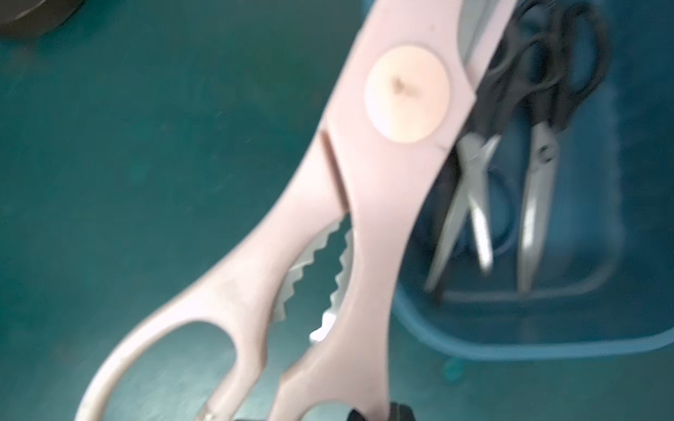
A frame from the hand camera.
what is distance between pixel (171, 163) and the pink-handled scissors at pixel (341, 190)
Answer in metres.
Estimated: 0.211 metres.
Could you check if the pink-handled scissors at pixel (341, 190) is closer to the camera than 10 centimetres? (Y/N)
Y
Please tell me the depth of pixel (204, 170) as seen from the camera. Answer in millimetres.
The depth is 251 millimetres.
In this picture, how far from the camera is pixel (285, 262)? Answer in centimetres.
That's 8.0 centimetres.
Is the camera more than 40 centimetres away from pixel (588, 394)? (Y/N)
N
